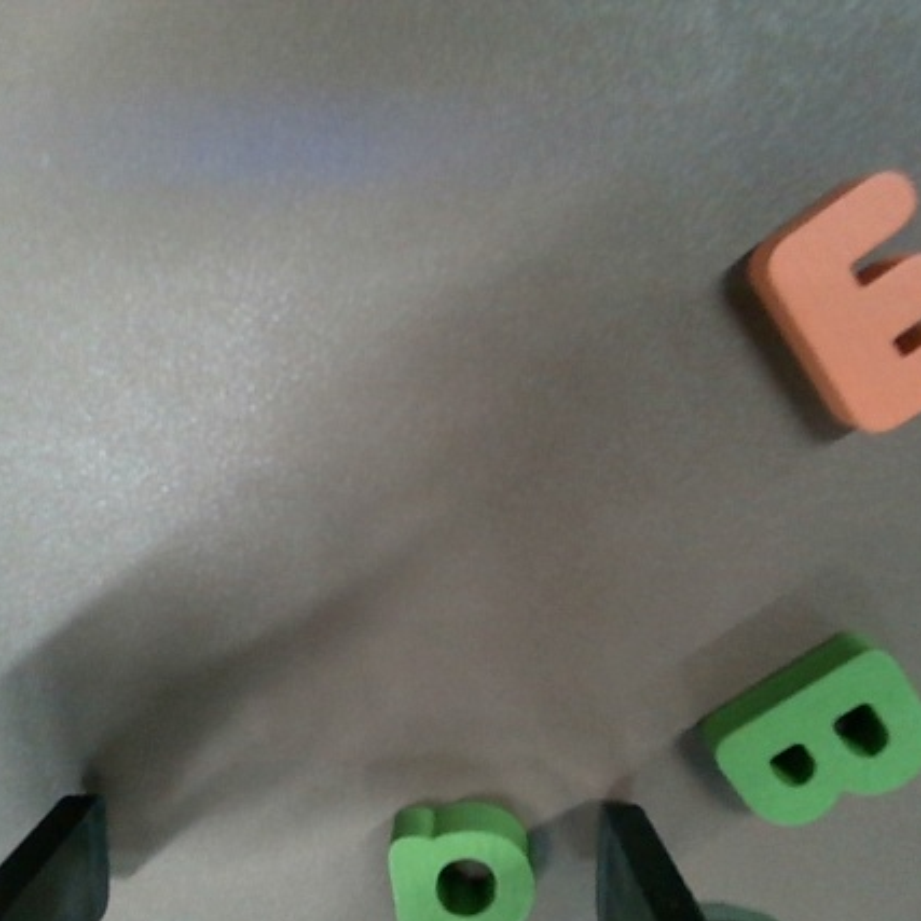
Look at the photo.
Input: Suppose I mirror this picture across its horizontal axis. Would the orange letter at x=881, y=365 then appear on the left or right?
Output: Right
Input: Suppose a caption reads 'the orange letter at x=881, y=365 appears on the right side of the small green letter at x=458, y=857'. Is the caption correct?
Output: Yes
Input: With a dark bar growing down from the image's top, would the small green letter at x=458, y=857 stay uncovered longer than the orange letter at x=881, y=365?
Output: Yes
